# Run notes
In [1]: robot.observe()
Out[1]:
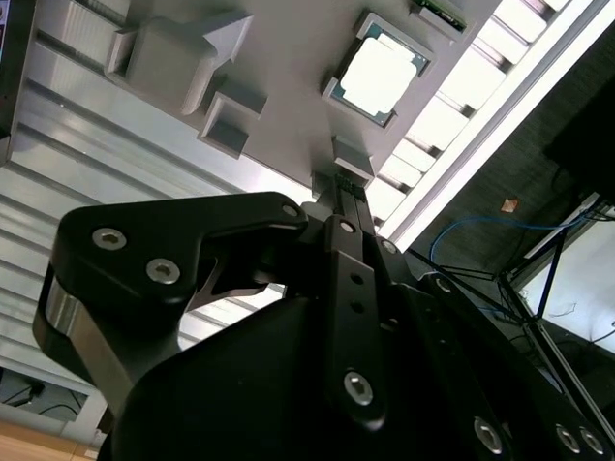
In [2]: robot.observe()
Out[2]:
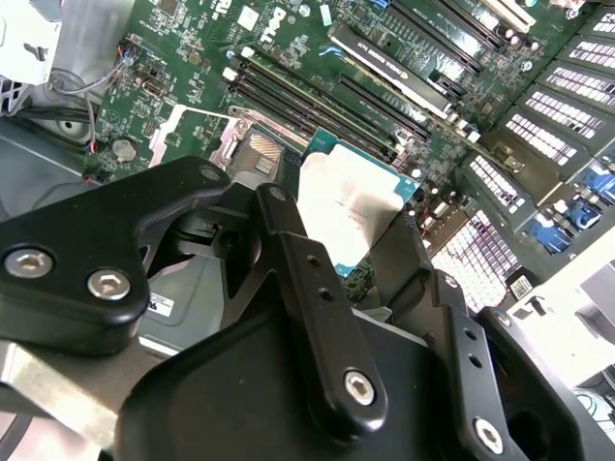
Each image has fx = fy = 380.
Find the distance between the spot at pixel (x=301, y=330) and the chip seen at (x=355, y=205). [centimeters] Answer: approximately 8.5 cm
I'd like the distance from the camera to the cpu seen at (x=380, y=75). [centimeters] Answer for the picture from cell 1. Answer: approximately 26.4 cm
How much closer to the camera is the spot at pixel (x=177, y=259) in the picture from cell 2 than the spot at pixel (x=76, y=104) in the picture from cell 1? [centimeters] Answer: 19.4 cm
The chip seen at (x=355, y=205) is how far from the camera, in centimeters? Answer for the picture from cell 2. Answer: approximately 15.0 cm
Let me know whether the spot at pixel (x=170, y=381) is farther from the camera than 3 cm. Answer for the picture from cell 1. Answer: yes
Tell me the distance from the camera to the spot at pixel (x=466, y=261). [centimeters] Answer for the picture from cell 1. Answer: approximately 141.9 cm
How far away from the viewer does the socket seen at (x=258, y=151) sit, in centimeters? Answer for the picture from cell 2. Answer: approximately 33.0 cm
